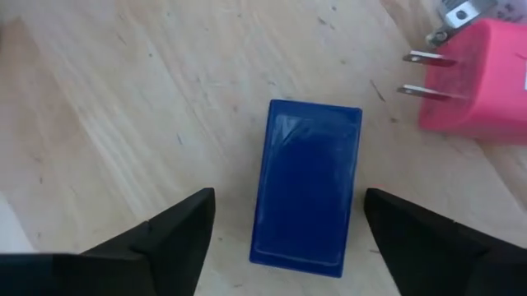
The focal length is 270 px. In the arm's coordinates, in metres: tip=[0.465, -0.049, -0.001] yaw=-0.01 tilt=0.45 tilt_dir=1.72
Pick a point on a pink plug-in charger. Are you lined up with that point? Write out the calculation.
Pink plug-in charger: pixel (480, 78)
Where the gripper would land: (290, 196)
Error right in the image ~ 0.055 m
Error up in the image ~ 0.036 m
Image right, in the arm's axes = (cos(yaw), sin(yaw)) = (cos(-0.01), sin(-0.01)) = (1.000, -0.010)
Image up, in the arm's axes = (-sin(yaw), cos(yaw)) = (0.010, 1.000)
Move = error right * image right + error up * image up = 0.055 * (1.000, -0.010) + 0.036 * (0.010, 1.000) = (0.055, 0.035) m
New position = tip + move = (0.465, -0.049) + (0.055, 0.035) = (0.520, -0.014) m
Length of the move = sqrt(0.055**2 + 0.035**2) = 0.065 m
Lined up (within 0.02 m)? 0.065 >= 0.02, so no
